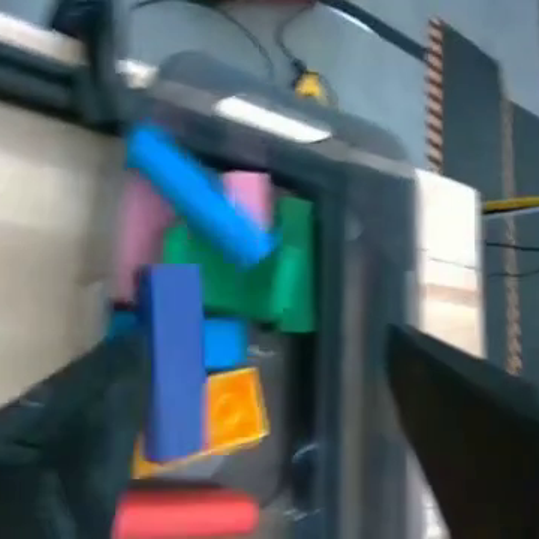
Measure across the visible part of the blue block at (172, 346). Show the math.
Real size ≈ 7.3 cm
Edges: (169, 265), (177, 459)
Size in pixels = sqrt((177 - 169)^2 + (459 - 265)^2) = 194 px
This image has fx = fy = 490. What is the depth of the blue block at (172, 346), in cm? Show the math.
Distance from the camera = focal length * real size / size in pixels = 490 * 7.3 / 194 = 18.4 cm
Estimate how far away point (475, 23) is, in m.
2.05
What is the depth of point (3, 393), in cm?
20.1
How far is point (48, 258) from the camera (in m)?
0.22
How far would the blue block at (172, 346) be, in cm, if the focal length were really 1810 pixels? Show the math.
Distance from the camera = focal length * real size / size in pixels = 1810 * 7.3 / 194 = 68.1 cm
